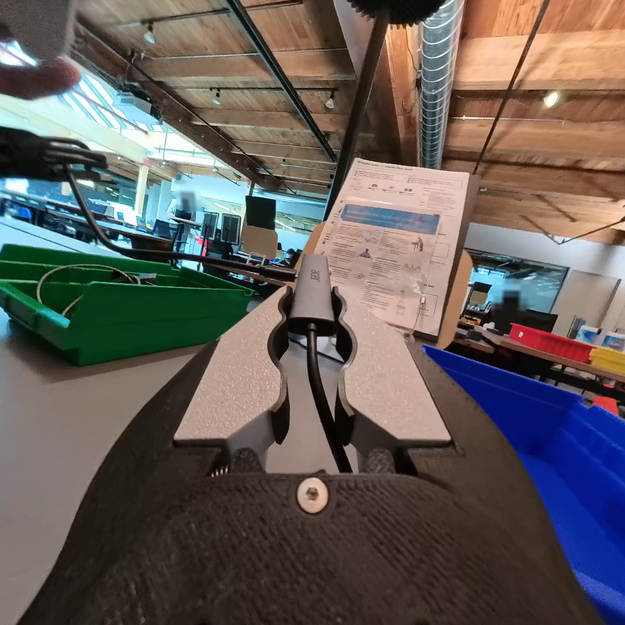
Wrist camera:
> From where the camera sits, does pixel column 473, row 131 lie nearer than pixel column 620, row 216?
yep
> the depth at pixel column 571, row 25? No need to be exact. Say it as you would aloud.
two hundred twenty-seven centimetres
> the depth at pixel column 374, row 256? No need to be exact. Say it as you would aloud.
fifty-five centimetres
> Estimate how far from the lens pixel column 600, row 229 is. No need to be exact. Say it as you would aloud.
four hundred ninety-nine centimetres
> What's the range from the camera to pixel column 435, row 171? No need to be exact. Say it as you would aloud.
sixty-five centimetres
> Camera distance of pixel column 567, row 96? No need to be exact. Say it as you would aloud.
two hundred ninety-six centimetres
